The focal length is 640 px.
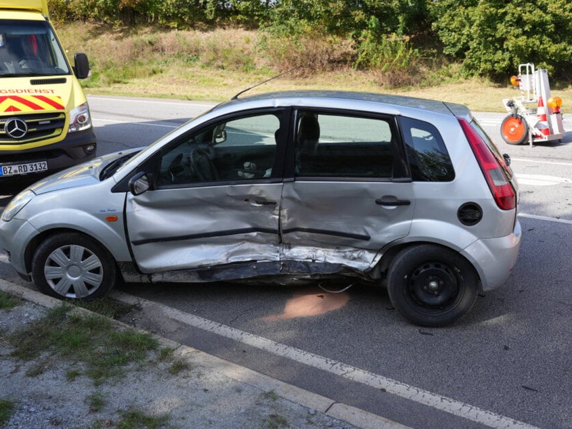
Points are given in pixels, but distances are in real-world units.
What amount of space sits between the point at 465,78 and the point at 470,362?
840 inches

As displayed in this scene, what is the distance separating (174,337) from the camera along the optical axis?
4750 mm

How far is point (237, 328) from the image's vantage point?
487cm

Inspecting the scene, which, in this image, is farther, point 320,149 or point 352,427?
point 320,149

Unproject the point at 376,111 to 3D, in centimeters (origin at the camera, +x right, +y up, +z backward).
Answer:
(68, 78, -482)

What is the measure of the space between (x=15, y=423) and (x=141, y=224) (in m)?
1.92

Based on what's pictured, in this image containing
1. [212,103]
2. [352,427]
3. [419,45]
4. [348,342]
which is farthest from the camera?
[419,45]

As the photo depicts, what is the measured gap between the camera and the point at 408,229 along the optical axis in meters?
4.70

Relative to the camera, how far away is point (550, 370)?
421 centimetres

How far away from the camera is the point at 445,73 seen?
24.7 meters

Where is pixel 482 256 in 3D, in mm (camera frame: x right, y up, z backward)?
(1432, -307, -4600)

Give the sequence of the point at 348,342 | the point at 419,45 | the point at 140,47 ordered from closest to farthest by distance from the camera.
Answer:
1. the point at 348,342
2. the point at 419,45
3. the point at 140,47

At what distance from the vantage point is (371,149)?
4.84 meters

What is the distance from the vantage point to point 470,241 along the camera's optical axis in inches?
181

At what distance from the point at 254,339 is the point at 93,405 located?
138cm

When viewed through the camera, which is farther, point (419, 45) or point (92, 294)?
point (419, 45)

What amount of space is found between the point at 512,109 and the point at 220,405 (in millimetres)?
10177

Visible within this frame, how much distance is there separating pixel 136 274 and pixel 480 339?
2.74 metres

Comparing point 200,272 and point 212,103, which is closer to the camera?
point 200,272

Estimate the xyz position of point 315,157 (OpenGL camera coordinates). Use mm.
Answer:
(226, 437, -4922)

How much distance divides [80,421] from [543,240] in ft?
16.8

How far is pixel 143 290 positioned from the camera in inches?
219

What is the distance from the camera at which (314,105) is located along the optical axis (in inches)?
195
